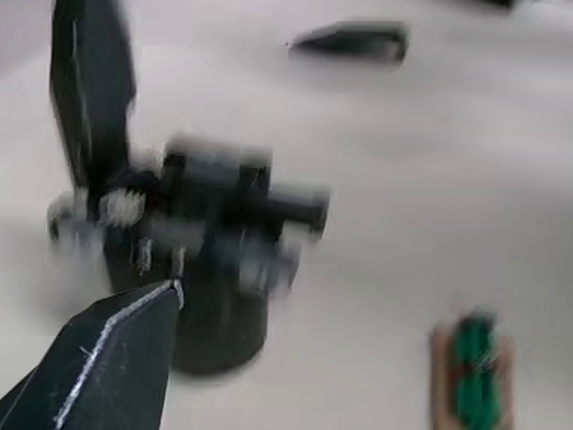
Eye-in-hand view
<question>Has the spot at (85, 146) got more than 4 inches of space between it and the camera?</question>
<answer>yes</answer>
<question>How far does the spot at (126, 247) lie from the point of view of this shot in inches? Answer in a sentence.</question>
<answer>Looking through the camera, the spot at (126, 247) is about 7.1 inches away.</answer>
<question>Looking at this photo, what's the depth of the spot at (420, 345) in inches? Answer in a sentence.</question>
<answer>The depth at the spot at (420, 345) is 9.1 inches.</answer>
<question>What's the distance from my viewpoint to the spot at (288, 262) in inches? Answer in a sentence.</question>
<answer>Seen from the camera, the spot at (288, 262) lies at a depth of 7.1 inches.</answer>
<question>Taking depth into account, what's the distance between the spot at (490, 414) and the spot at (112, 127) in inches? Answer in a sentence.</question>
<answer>Between the spot at (490, 414) and the spot at (112, 127), the distance is 6.2 inches.</answer>
